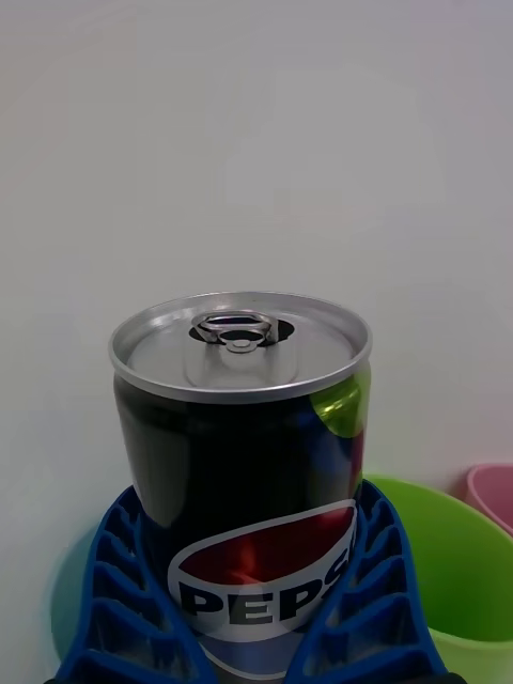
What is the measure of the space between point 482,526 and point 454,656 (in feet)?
0.457

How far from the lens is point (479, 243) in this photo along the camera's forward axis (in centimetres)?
35.5

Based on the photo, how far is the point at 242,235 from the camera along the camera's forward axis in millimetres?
279

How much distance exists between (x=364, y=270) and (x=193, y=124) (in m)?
0.159

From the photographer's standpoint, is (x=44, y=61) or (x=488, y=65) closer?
(x=44, y=61)

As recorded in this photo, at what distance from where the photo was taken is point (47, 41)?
0.716ft

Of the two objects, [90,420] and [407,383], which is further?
[407,383]

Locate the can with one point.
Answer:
(243, 471)

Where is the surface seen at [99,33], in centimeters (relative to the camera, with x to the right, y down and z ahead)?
(-8.4, -16.8, 22.5)

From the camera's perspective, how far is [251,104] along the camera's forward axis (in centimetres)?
26.2

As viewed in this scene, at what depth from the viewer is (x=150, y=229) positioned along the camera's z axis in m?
0.258

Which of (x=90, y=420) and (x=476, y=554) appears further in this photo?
(x=476, y=554)

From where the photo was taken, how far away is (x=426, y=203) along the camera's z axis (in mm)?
325

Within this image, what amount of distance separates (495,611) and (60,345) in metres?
0.374

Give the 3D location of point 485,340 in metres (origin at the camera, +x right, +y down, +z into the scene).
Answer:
(0.216, -0.004, 0.390)

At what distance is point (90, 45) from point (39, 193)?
0.084 meters

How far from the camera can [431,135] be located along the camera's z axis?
0.312 m

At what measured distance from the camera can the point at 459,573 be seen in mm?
359
